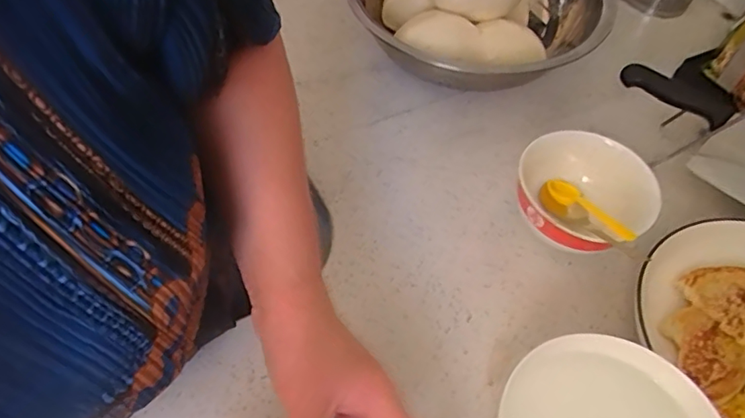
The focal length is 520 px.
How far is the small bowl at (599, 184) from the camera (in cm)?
45.8
